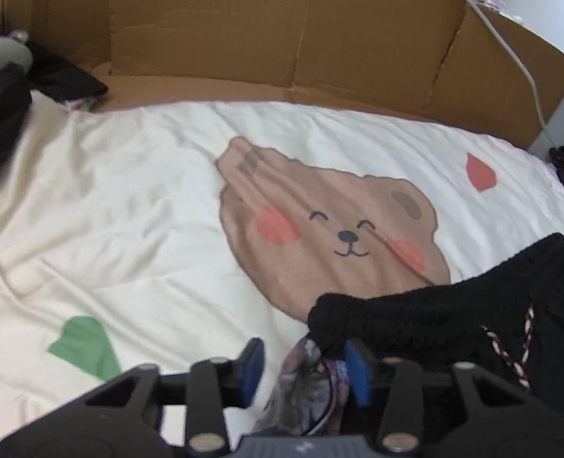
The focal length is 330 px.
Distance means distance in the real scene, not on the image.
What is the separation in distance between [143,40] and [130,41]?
0.02 metres

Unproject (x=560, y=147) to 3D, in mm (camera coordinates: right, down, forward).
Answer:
(475, -161, 410)

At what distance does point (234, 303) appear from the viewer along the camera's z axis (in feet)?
0.66

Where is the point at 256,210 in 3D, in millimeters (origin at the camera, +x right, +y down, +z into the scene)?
(-19, -14, 253)

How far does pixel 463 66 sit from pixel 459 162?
0.566 ft

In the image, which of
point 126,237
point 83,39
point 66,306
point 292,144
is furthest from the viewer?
point 83,39

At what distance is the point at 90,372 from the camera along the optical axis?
158mm

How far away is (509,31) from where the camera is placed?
335 millimetres

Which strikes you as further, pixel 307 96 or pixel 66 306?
pixel 307 96

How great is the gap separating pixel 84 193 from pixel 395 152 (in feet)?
1.03

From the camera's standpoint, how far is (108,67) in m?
0.43

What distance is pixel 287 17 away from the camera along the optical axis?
0.39m

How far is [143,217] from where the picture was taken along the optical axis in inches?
9.17

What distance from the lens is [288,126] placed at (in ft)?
1.13

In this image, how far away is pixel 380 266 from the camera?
0.789 feet

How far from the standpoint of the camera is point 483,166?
0.38m

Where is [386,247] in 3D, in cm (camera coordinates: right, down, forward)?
(8.3, 1.4, 25.3)

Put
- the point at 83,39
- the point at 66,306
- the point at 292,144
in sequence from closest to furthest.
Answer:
1. the point at 66,306
2. the point at 292,144
3. the point at 83,39

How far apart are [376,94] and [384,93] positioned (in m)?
0.01

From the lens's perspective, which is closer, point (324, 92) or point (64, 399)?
point (64, 399)

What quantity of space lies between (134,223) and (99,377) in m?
0.11

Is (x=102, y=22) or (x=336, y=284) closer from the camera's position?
(x=336, y=284)

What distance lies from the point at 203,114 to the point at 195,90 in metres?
0.11
